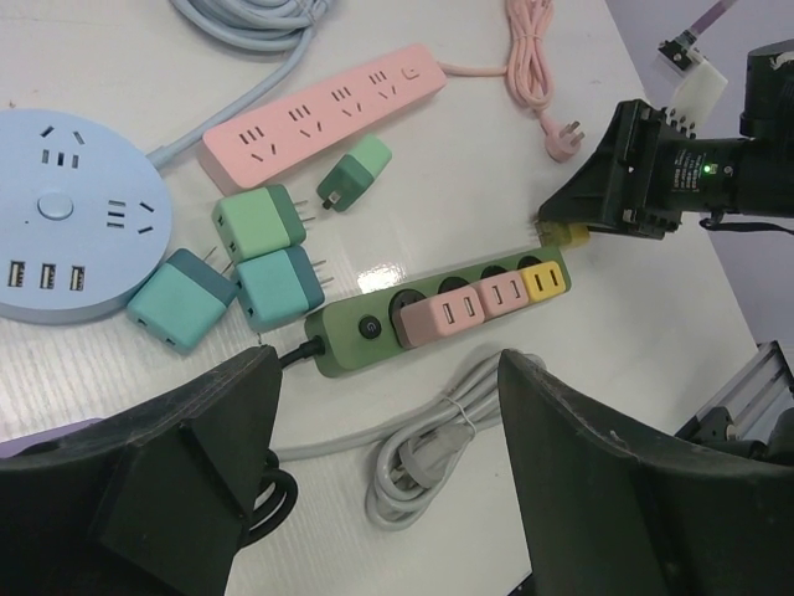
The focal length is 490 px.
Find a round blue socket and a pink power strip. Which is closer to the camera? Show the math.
Round blue socket: at (56, 205), depth ≈ 24.0 cm
Pink power strip: at (252, 148), depth ≈ 30.8 cm
Compare the depths: 24.0 < 30.8
Answer: round blue socket
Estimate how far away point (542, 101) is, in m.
0.50
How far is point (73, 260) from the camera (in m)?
0.24
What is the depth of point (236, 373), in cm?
11.5
